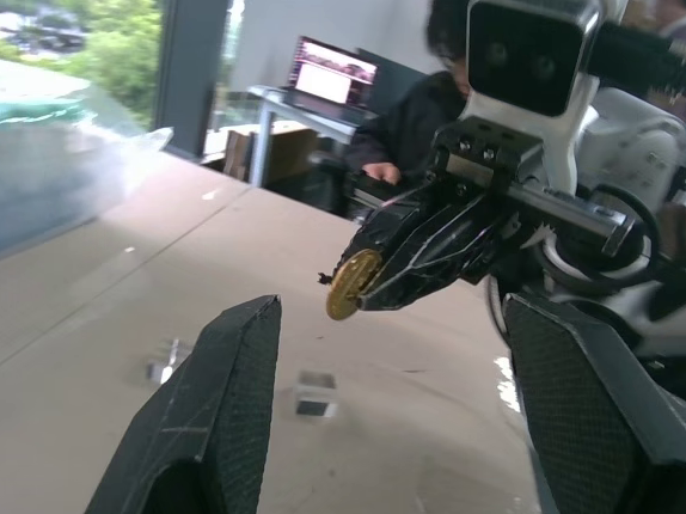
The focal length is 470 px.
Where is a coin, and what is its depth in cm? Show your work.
Location: (353, 285)
Endpoints: (332, 318), (368, 249)
Apparent span = sqrt((368 - 332)^2 + (318 - 249)^2) = 78 px
Actual span ≈ 2.5 cm
Depth = focal length * actual span / apparent span = 470 * 2.5 / 78 = 15.1 cm
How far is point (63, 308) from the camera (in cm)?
36.8
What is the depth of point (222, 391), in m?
0.065
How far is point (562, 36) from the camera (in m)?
0.154
